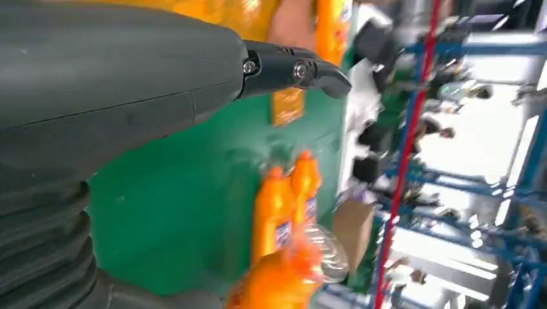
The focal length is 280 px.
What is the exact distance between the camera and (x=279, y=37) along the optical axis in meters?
0.466

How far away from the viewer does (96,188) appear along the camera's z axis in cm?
26.7

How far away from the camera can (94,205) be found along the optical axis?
269 mm
